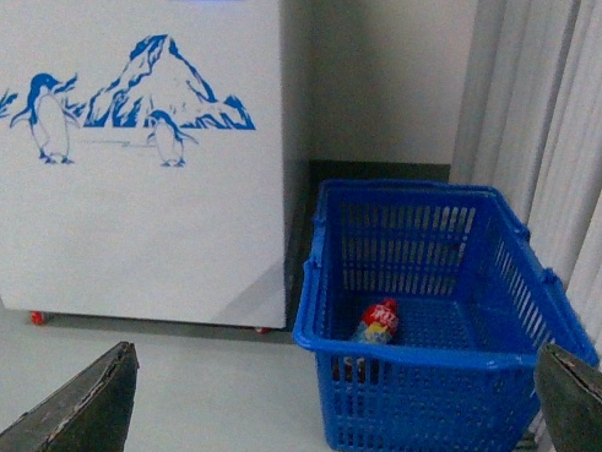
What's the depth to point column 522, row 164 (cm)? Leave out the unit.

77.7

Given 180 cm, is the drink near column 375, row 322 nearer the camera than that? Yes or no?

yes

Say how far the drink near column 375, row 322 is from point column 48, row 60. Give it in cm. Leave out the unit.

64.5

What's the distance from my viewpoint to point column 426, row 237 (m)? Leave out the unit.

0.930

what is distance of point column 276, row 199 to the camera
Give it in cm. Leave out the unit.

73.8

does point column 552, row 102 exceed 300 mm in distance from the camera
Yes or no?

yes

